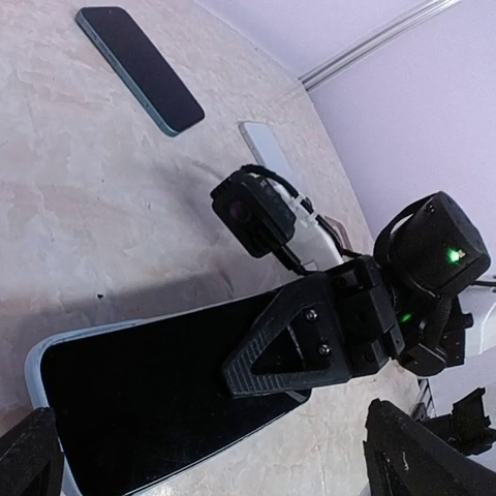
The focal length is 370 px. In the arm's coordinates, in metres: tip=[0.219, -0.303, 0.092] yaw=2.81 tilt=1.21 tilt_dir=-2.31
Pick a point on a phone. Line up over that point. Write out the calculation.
Phone: at (141, 402)
Where the gripper would land: (110, 434)
Error right in the picture ≈ 0.012 m
Error up in the picture ≈ 0.015 m
Picture right, in the arm's axes = (cos(yaw), sin(yaw)) = (cos(2.81), sin(2.81)) = (-0.946, 0.326)
Picture up, in the arm's axes = (-sin(yaw), cos(yaw)) = (-0.326, -0.946)
Move = error right × picture right + error up × picture up = 0.012 × (-0.946, 0.326) + 0.015 × (-0.326, -0.946) = (-0.016, -0.010) m
Goal = tip + move = (0.219, -0.303) + (-0.016, -0.010) = (0.203, -0.313) m
Distance to move = √((-0.016)² + (-0.010)²) = 0.019 m
Lined up before the move (within 0.02 m)? 0.019 < 0.02, so yes
